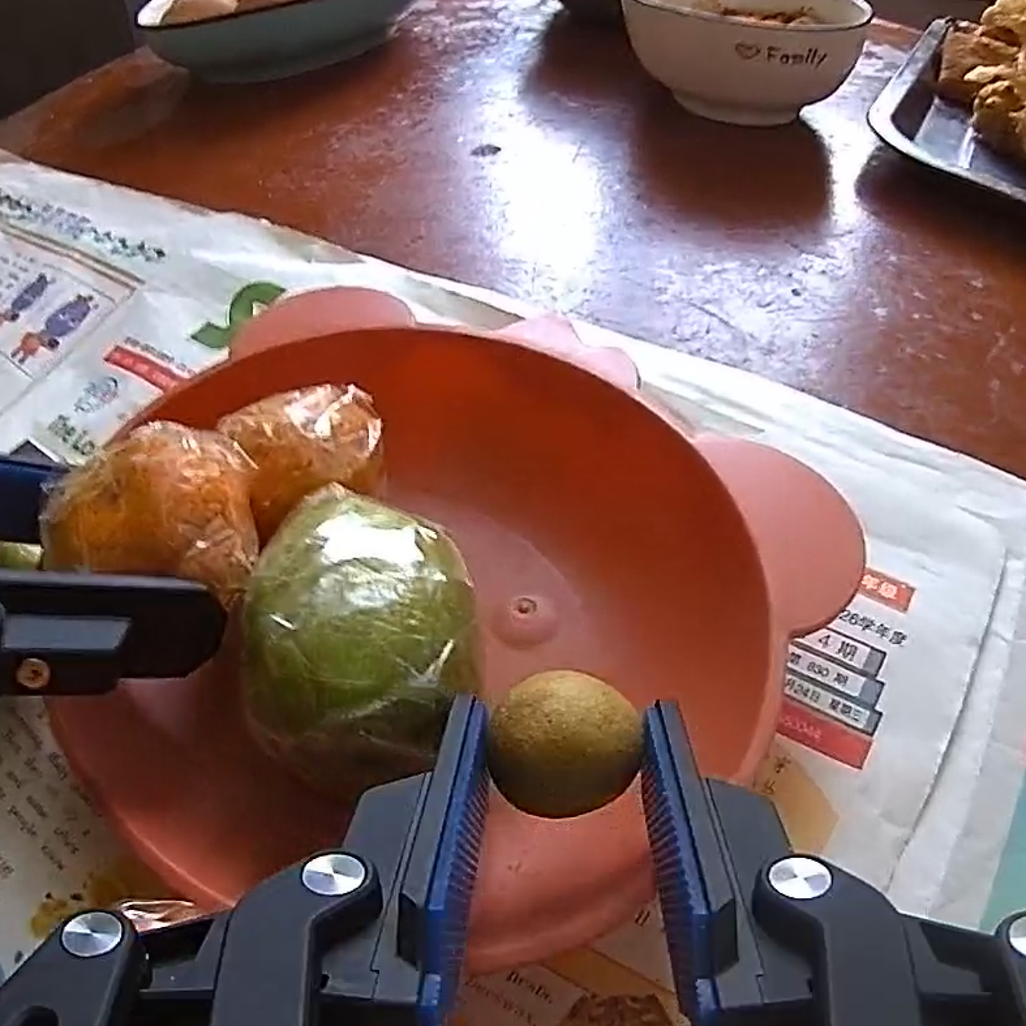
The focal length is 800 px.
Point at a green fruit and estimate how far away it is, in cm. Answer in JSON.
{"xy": [569, 735], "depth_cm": 11.2}
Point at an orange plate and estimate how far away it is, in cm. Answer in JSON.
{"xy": [612, 553], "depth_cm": 17.0}
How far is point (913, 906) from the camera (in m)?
0.129
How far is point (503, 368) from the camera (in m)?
0.185
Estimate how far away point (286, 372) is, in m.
0.187
